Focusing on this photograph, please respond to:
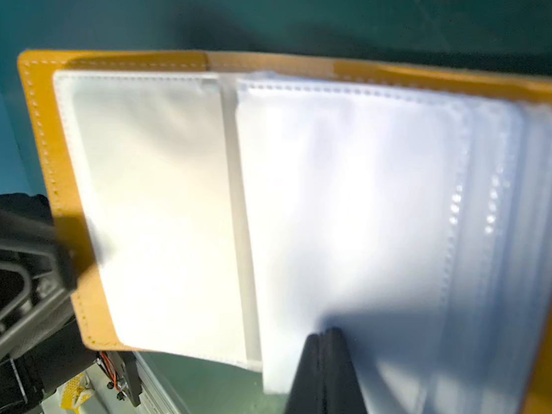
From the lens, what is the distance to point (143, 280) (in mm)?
124

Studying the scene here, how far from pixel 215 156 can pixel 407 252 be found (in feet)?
0.183

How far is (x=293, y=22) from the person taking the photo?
82 millimetres

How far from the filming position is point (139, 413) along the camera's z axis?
1.459 feet

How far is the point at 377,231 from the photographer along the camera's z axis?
7.3 cm

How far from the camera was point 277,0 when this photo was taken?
8.3 cm

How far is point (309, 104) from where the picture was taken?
0.235 ft

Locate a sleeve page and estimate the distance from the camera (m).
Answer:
(352,220), 0.077 m

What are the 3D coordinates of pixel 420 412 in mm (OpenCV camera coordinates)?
(35, 45, 82)

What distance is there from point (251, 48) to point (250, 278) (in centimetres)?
6.6

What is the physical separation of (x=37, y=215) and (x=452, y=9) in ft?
0.516

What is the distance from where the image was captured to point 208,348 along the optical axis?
12.8 cm

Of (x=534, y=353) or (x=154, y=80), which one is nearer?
(x=534, y=353)

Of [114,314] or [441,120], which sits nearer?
[441,120]

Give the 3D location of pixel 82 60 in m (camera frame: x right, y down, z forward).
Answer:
(-0.056, -0.041, 0.101)

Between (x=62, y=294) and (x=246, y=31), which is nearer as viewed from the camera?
(x=246, y=31)

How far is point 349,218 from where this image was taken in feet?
0.252

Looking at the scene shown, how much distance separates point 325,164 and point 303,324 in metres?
0.045
